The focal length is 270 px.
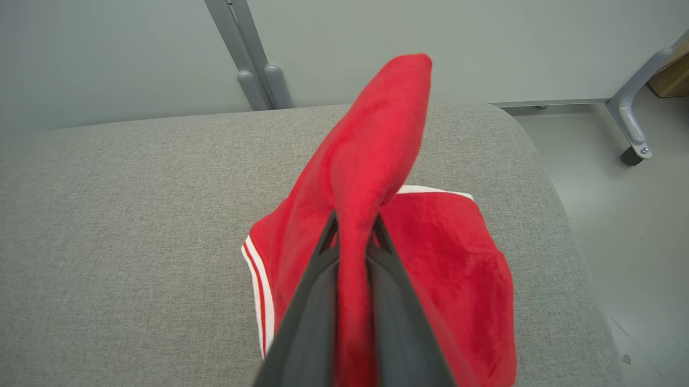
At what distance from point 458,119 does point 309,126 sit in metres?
0.18

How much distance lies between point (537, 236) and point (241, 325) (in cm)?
28.1

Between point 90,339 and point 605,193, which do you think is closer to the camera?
point 90,339

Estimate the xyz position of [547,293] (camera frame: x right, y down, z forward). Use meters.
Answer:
(0.174, 0.088, 0.225)

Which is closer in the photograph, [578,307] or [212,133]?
[578,307]

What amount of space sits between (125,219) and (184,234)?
7.3 cm

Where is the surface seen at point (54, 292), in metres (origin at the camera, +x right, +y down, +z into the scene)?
(-0.290, 0.101, 0.247)

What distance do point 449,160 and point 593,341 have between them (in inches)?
7.79

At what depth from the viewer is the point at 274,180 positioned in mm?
294

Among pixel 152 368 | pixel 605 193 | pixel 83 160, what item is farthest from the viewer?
pixel 605 193

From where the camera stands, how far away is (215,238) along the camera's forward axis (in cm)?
26.4

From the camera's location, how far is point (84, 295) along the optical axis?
246mm

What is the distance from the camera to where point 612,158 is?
2.192 feet

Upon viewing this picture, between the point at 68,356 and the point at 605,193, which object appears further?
the point at 605,193

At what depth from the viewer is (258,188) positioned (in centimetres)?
28.9

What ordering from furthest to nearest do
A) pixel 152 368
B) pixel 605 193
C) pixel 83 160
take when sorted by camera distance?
pixel 605 193 > pixel 83 160 > pixel 152 368

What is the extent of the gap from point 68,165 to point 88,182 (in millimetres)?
52

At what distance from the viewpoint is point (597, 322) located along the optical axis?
0.695 ft

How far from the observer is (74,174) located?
0.31 meters

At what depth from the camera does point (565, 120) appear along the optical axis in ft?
2.39

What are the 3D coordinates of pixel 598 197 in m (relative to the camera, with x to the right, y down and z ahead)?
(0.612, 0.015, 0.626)

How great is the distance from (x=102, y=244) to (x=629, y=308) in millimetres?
894

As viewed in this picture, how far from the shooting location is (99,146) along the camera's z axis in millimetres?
332
